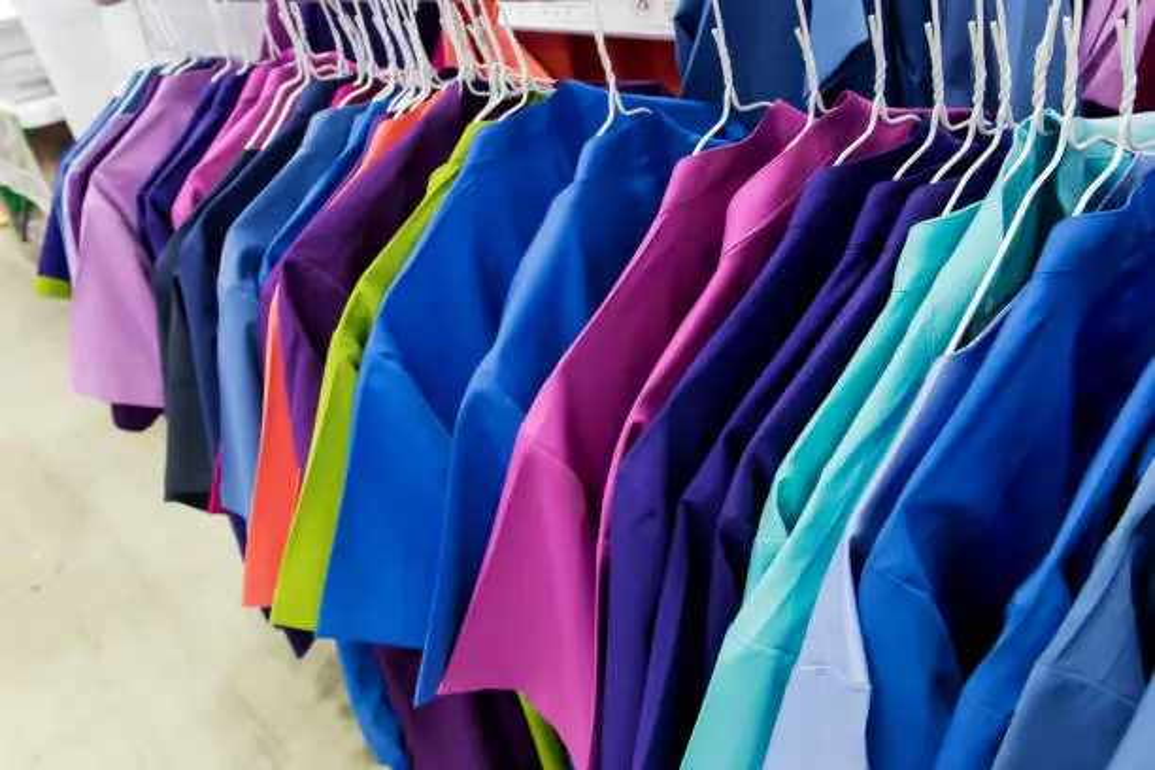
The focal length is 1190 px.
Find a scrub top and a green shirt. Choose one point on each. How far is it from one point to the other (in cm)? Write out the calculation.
Scrub top: pixel (667, 276), depth ≈ 97.5 cm
Green shirt: pixel (340, 410), depth ≈ 106.3 cm
Offset across the image ≈ 30.5 cm
Depth offset = 106.3 − 97.5 = 8.8 cm
Total distance = √(offset across the image² + depth offset²) = √(30.5² + 8.8²) = 31.7 cm
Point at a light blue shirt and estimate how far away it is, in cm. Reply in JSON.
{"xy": [248, 301], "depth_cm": 117.0}
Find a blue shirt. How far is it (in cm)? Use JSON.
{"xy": [538, 340], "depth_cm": 99.6}
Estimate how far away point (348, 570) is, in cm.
106.2
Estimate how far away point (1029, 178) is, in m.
0.864
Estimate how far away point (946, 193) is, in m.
0.904
